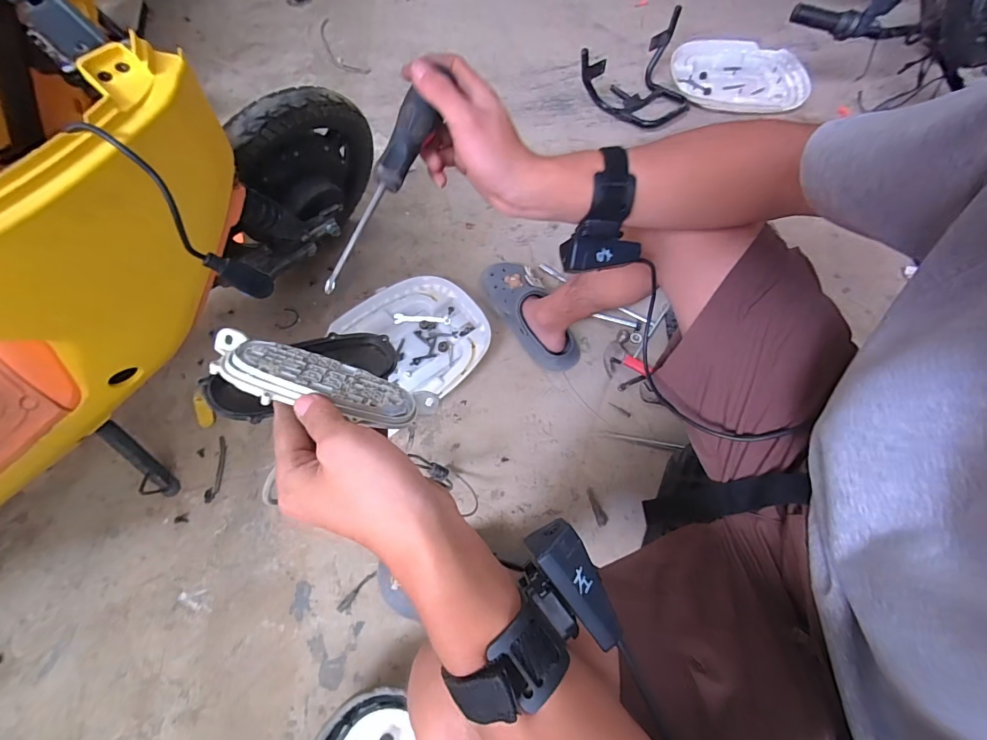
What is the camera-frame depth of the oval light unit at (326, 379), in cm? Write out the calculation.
Opposite edges: (213, 346), (434, 409)
True span parallel to the image plane ≈ 15.7 cm
Apparent span = sqrt((434 - 213)^2 + (409 - 346)^2) = 230 px
Focal length ≈ 420 px
Distance = focal length * true span / apparent span = 420 * 15.7 / 230 = 28.7 cm
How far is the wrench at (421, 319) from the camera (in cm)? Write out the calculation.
Opposite edges: (392, 318), (450, 319)
True span parallel to the image plane ≈ 12.0 cm
Apparent span = sqrt((450 - 392)^2 + (319 - 318)^2) = 58 px
Distance = focal length * true span / apparent span = 420 * 12.0 / 58 = 86.9 cm
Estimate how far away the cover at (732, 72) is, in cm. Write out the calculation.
Opposite edges: (670, 73), (811, 82)
True span parallel to the image plane ≈ 40.2 cm
Apparent span = sqrt((811 - 670)^2 + (82 - 73)^2) = 141 px
Distance = focal length * true span / apparent span = 420 * 40.2 / 141 = 119.7 cm
